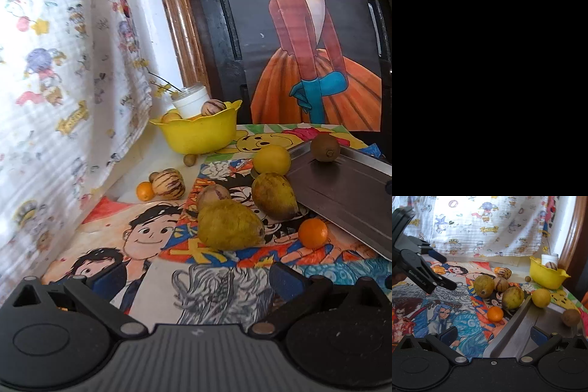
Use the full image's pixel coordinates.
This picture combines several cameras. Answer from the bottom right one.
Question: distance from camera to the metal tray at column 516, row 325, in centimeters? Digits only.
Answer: 22.6

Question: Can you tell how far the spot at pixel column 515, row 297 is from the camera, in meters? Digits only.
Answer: 0.258

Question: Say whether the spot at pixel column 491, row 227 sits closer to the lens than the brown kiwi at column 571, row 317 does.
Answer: no

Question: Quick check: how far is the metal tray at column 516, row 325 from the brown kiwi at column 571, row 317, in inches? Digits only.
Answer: 6.0

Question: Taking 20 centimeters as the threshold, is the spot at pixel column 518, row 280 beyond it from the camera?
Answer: yes

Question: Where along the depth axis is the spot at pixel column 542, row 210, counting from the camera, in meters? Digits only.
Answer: 0.396

